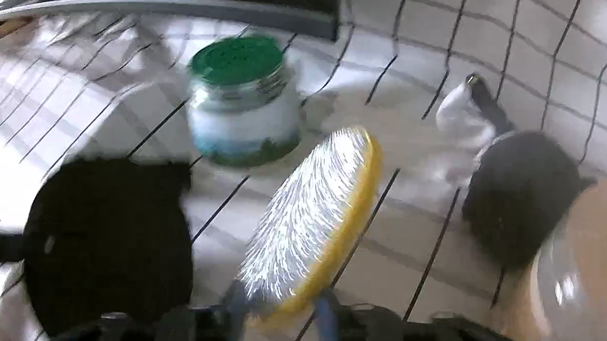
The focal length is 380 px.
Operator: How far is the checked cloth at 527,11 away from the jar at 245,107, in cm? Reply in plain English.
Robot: The real-world distance between the checked cloth at 527,11 and the jar at 245,107 is approximately 23.6 cm.
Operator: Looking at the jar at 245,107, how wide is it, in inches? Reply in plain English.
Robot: The breadth of the jar at 245,107 is about 3.1 in.
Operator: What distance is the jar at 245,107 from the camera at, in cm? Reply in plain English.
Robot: From where the picture was taken, the jar at 245,107 is about 23.4 cm away.
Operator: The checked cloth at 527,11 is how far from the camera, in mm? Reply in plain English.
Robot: The range from the camera to the checked cloth at 527,11 is 225 mm.
